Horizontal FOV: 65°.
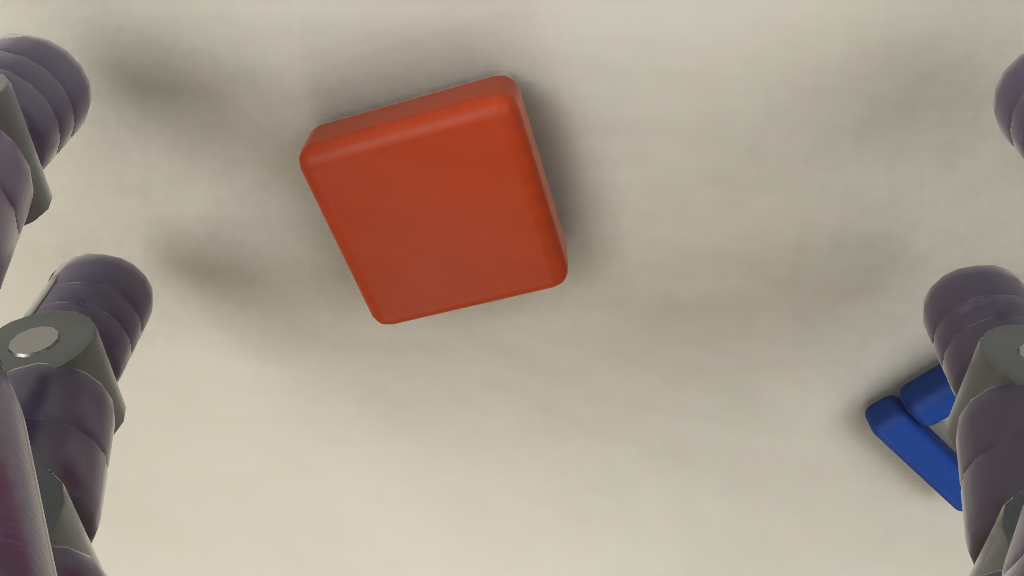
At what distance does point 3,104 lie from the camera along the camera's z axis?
0.376ft

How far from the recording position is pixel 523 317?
0.195m

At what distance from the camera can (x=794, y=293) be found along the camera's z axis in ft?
0.622

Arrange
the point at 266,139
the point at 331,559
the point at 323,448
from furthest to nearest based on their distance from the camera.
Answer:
the point at 331,559
the point at 323,448
the point at 266,139

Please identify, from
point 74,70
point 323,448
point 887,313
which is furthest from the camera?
point 323,448

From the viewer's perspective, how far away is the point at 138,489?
0.763ft

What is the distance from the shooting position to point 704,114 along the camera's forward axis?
165 millimetres

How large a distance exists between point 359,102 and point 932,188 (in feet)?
0.402

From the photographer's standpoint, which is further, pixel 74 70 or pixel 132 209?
pixel 132 209

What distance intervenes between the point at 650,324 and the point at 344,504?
10.6 centimetres

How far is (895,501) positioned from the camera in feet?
0.752

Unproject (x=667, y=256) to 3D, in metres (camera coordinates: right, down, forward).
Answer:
(0.035, -0.007, 0.184)

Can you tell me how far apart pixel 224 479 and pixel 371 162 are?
121 millimetres

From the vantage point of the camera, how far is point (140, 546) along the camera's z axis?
0.811ft

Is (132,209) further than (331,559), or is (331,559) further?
(331,559)

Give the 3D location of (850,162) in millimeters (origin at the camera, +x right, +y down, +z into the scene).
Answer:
(71, -26, 170)

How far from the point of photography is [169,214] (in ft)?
0.593

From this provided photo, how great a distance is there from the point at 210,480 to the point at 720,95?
172mm

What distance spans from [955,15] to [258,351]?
0.556ft

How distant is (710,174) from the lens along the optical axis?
173 mm

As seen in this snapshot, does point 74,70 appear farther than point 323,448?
No

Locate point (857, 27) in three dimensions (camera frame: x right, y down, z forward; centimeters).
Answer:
(6.6, -5.0, 15.4)

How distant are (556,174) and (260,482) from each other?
12.7 centimetres
